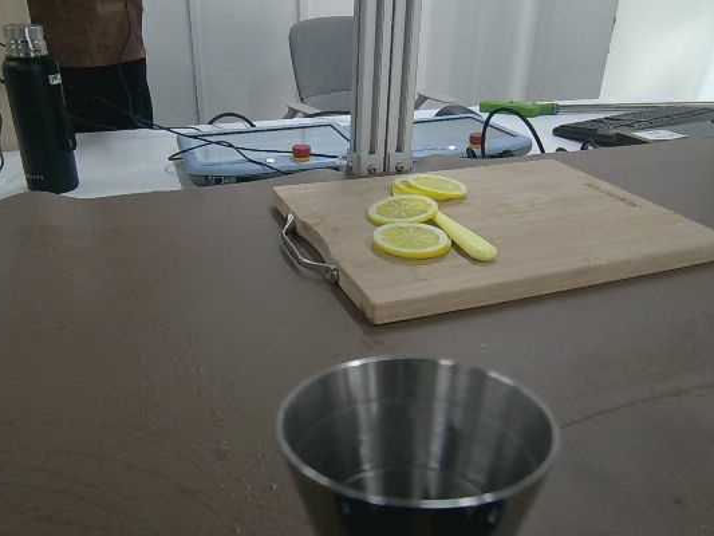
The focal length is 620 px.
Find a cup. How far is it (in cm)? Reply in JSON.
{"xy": [419, 458], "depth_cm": 18.3}
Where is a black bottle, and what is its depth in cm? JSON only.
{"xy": [32, 74], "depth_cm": 82.9}
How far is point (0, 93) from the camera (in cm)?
104.1
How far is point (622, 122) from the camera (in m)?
1.294
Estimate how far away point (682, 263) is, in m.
0.497
